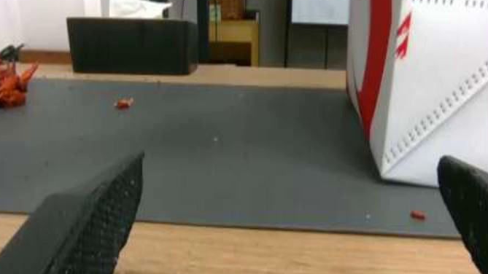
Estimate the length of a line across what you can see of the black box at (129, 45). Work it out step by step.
Real size ≈ 24.3 cm
Opposite edges: (69, 44), (196, 47)
Size in the image = √((196 − 69)² + (47 − 44)²) = 127 px
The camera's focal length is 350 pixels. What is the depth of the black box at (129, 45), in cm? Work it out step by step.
Depth = focal length × real size / size in the image = 350 × 24.3 / 127 = 67.0 cm
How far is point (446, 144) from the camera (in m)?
0.268
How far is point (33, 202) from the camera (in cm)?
23.6
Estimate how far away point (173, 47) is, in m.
0.700
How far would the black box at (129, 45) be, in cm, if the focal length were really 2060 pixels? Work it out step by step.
Depth = focal length × real size / size in the image = 2060 × 24.3 / 127 = 394.2 cm
